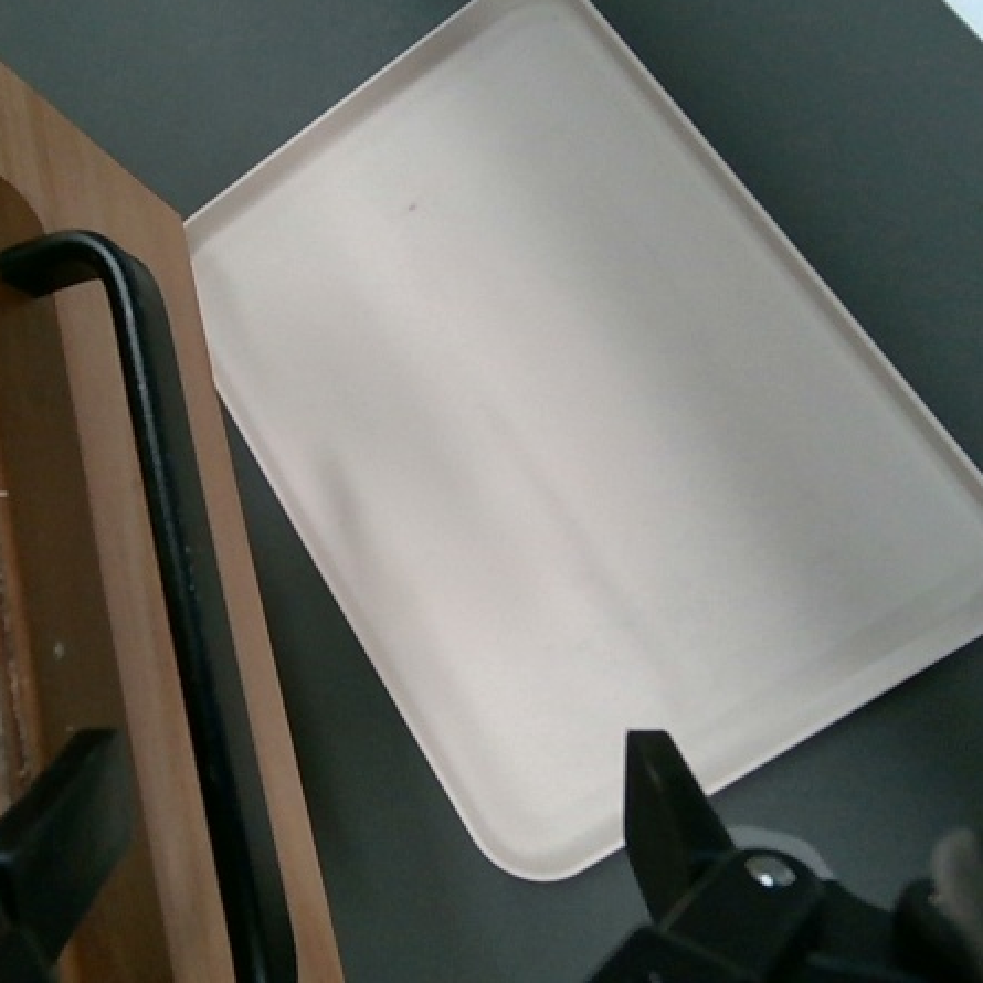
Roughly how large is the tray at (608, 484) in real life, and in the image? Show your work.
True size: about 38.6 cm
Edges: (383, 70), (786, 748)
Apparent size = sqrt((786 - 383)^2 + (748 - 70)^2) = 789 px
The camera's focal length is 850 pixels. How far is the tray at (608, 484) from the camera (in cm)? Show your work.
Depth = focal length * true size / apparent size = 850 * 38.6 / 789 = 41.6 cm
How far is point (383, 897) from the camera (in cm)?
40.2
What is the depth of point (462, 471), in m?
0.420
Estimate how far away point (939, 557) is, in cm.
36.0
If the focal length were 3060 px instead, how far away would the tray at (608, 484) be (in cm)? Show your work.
Depth = focal length * true size / apparent size = 3060 * 38.6 / 789 = 149.7 cm
